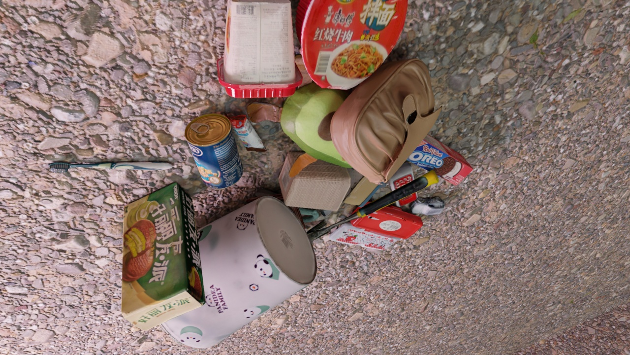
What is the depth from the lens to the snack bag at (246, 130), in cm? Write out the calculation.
Opposite edges: (226, 115), (266, 150)
Physical size parallel to the image plane ≈ 9.1 cm
Size in pixels = √((266 - 226)² + (150 - 115)²) = 53 px
Focal length ≈ 450 px
Distance = focal length × physical size / size in pixels = 450 × 9.1 / 53 = 77.3 cm
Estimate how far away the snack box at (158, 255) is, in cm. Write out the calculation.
Opposite edges: (151, 192), (166, 321)
Physical size parallel to the image plane ≈ 22.2 cm
Size in pixels = √((166 - 151)² + (321 - 192)²) = 130 px
Distance = focal length × physical size / size in pixels = 450 × 22.2 / 130 = 76.8 cm
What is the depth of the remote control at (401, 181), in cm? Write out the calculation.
Opposite edges: (403, 164), (414, 201)
Physical size parallel to the image plane ≈ 8.9 cm
Size in pixels = √((414 - 403)² + (201 - 164)²) = 39 px
Distance = focal length × physical size / size in pixels = 450 × 8.9 / 39 = 102.7 cm
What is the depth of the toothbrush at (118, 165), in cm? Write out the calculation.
Opposite edges: (49, 167), (172, 167)
Physical size parallel to the image plane ≈ 20.8 cm
Size in pixels = 172 - 49 = 123 px
Distance = focal length × physical size / size in pixels = 450 × 20.8 / 123 = 76.1 cm
